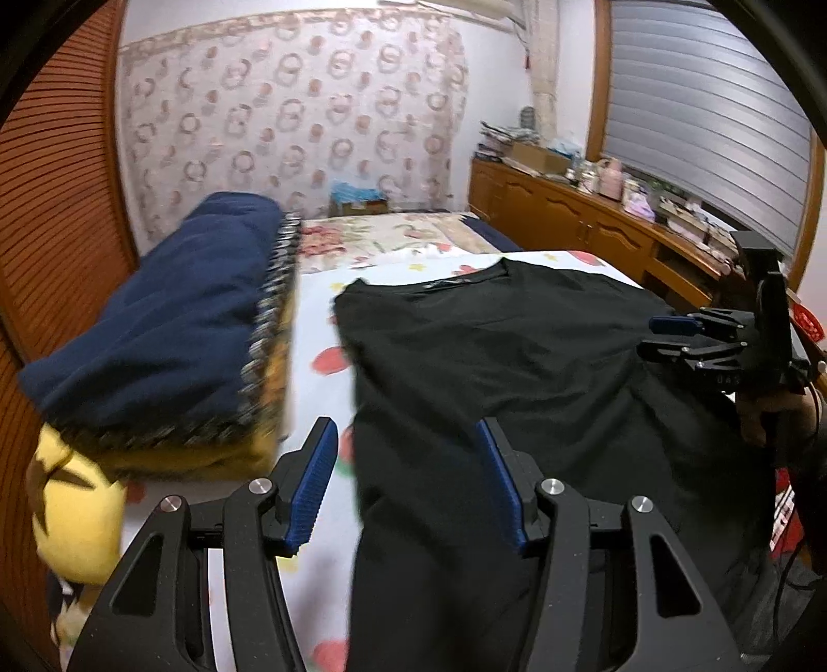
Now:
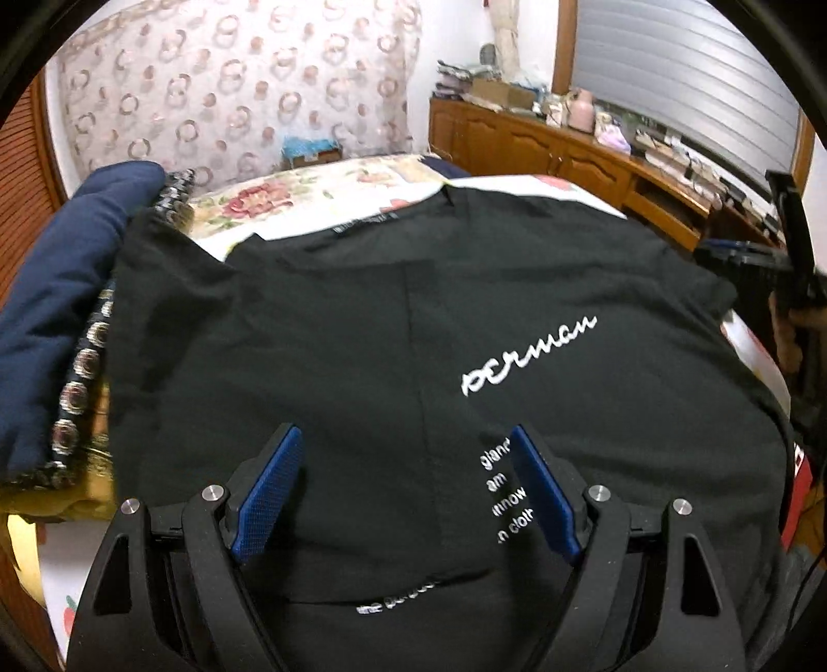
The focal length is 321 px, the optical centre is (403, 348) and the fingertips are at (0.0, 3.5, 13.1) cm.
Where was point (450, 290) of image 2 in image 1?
[504, 338]
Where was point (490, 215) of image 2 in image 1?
[537, 284]
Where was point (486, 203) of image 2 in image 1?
[533, 275]
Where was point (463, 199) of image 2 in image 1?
[517, 271]
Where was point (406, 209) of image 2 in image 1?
[474, 275]
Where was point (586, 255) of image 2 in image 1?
[608, 320]
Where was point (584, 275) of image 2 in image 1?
[606, 334]
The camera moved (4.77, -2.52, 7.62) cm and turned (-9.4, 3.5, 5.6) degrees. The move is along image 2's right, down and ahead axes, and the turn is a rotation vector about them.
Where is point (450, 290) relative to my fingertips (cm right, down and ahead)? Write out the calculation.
Same point in image 1: (504, 338)
Lens distortion: too large to triangulate
Depth ~ 20.0 cm
Right of the camera = (x - centre x) * depth / focal length = (450 - 403) * 20.0 / 321 = 2.9 cm
Down from the camera = (y - centre y) * depth / focal length = (290 - 348) * 20.0 / 321 = -3.6 cm
From the fingertips = (right, down, depth) - fingertips = (2.9, -3.6, 20.0) - (0.0, 3.5, 13.1) = (2.9, -7.1, 6.9) cm
Would closing now pinch that exact spot? no
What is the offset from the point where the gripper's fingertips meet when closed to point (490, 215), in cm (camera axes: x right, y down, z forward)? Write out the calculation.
Same point in image 1: (537, 284)
Lens distortion: too large to triangulate
Depth ~ 27.0 cm
Right of the camera ~ 8.1 cm
Down from the camera ~ -12.3 cm
From the fingertips = (right, down, depth) - fingertips = (8.1, -12.3, 27.0) - (0.0, 3.5, 13.1) = (8.1, -15.8, 13.9) cm
Would closing now pinch that exact spot? no
